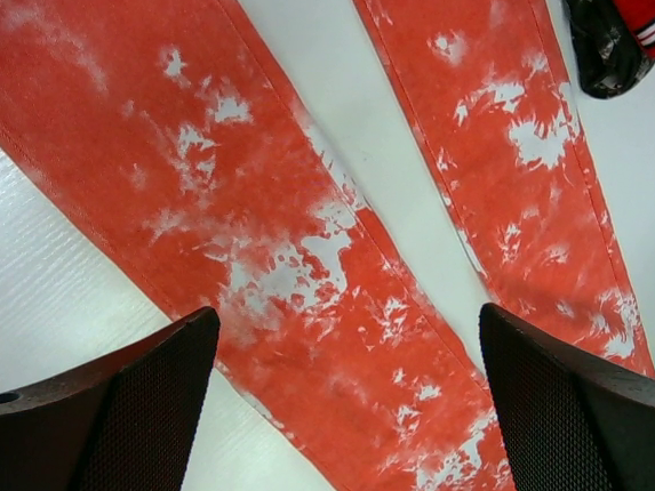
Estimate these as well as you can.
* **the spot at pixel (298, 114) camera depth:** 0.279 m
* **distance camera to the spot at pixel (141, 421):** 0.096 m
* **the spot at pixel (583, 33) vs the spot at pixel (55, 426) nearer:** the spot at pixel (55, 426)
* **the spot at pixel (210, 9) observed depth:** 0.239 m
* **the spot at pixel (634, 383) vs the spot at pixel (367, 328) nearer:** the spot at pixel (634, 383)
* **range the spot at pixel (210, 9) to the spot at pixel (298, 114):** 0.073 m
